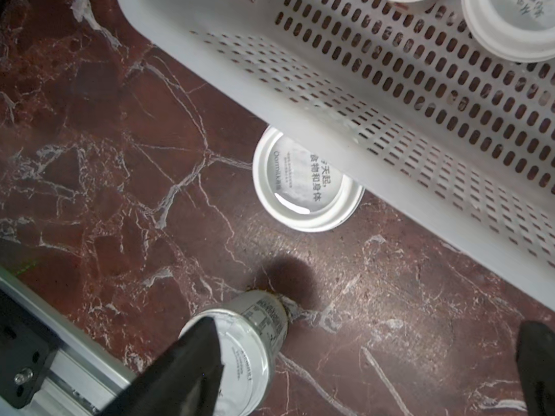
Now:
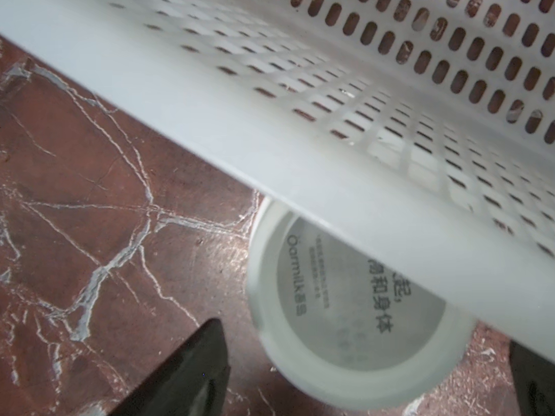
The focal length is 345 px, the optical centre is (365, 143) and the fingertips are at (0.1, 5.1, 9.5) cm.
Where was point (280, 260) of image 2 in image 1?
[269, 161]
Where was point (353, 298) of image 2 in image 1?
[303, 175]
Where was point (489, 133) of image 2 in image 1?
[400, 115]
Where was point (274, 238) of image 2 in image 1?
[265, 151]
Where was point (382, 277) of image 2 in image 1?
[316, 163]
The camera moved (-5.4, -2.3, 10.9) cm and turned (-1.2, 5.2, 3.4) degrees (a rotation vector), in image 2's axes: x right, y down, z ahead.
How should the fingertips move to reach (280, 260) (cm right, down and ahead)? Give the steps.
In image 1: (269, 161)
Lens distortion: small
With the camera's turn undone = (269, 161) rotated by (1.2, -5.2, -3.4) degrees = (236, 161)
Disparity in y = 161 - 260 = -99 px
Pixels from centre = 161 - 143 = 18 px
Depth = (focal length × move down - pixels from centre × move ahead) / disparity = (345 × (-2.3) - 18 × 10.9) / (-99) = (-793.5 - 196.2) / (-99) = -989.7 / (-99) = 10.0 cm
Right of the camera ≈ -2.5 cm
Down from the camera ≈ 3.2 cm
Offset = (right, down, depth) - fingertips = (-2.5, 3.2, 10.0) - (0.1, 5.1, 9.5) = (-2.6, -1.9, 0.5) cm
Is that point where the fingertips would close? maybe
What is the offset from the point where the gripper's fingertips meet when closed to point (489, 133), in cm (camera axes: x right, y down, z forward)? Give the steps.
In image 1: (400, 115)
Lens distortion: small
With the camera's turn undone = (400, 115) rotated by (1.2, -5.2, -3.4) degrees = (367, 107)
Disparity in x = 367 - 489 = -122 px
Pixels from centre = 367 - 365 = 2 px
Depth = (focal length × move right - pixels from centre × move ahead) / disparity = (345 × (-5.4) - 2 × 10.9) / (-122) = (-1863 - 21.8) / (-122) = -1884.8 / (-122) = 15.4 cm
Right of the camera = (x - centre x) × depth / focal length = (489 - 365) × 15.4 / 345 = 5.5 cm
Down from the camera = (y - centre y) × depth / focal length = (133 - 143) × 15.4 / 345 = -0.4 cm
Offset = (right, down, depth) - fingertips = (5.5, -0.4, 15.4) - (0.1, 5.1, 9.5) = (5.4, -5.5, 5.9) cm
Is that point where the fingertips would close? no
